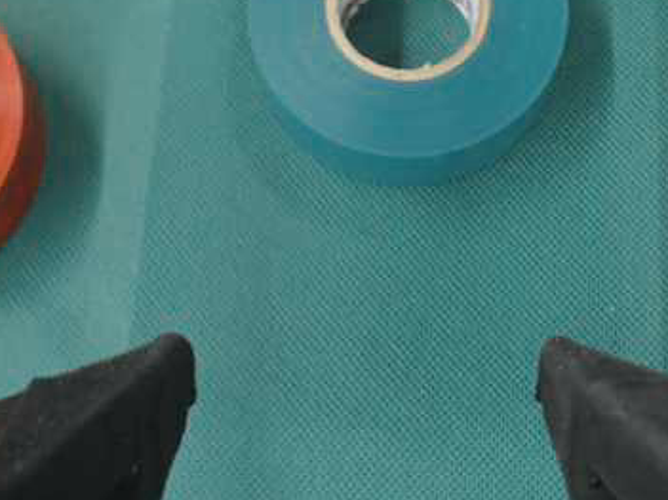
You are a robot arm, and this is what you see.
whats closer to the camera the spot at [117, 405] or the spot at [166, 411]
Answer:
the spot at [117, 405]
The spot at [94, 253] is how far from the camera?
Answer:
28.4 centimetres
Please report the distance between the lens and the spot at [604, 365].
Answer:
13.5 centimetres
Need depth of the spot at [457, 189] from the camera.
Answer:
28.5 centimetres
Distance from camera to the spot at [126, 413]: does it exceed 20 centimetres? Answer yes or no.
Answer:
no
